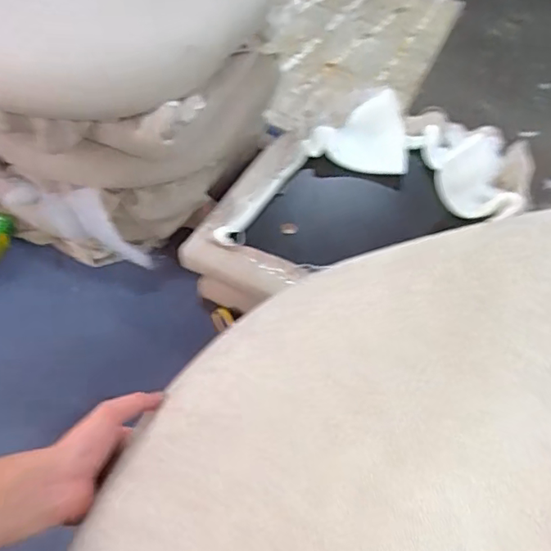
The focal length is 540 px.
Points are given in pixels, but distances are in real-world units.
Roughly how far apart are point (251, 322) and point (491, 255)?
0.294 metres

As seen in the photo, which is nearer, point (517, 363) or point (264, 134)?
point (517, 363)

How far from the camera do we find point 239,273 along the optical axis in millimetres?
774

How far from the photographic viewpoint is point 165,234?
896 mm

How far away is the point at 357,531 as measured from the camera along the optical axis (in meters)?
0.291

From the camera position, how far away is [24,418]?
0.786m

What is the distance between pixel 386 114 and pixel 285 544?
2.536 feet

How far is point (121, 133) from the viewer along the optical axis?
714mm

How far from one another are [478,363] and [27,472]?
15.31 inches

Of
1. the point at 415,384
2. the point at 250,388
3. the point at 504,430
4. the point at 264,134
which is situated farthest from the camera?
the point at 264,134

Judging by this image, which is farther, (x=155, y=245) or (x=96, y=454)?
(x=155, y=245)

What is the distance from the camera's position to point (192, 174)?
83.1cm

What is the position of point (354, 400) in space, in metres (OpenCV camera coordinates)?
(0.053, 0.083, 0.368)

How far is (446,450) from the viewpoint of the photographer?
297mm

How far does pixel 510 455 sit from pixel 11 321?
74.9 centimetres

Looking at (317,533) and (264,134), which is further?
(264,134)

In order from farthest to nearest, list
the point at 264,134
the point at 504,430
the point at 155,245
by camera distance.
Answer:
the point at 264,134 → the point at 155,245 → the point at 504,430

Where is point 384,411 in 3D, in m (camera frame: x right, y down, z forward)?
(0.068, 0.084, 0.344)

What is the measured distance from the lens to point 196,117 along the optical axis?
698 mm

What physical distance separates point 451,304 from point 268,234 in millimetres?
465

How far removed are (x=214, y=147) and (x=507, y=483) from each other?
710 millimetres

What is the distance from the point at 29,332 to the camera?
2.666 ft

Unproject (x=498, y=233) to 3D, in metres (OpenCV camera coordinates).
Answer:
(0.168, -0.032, 0.409)
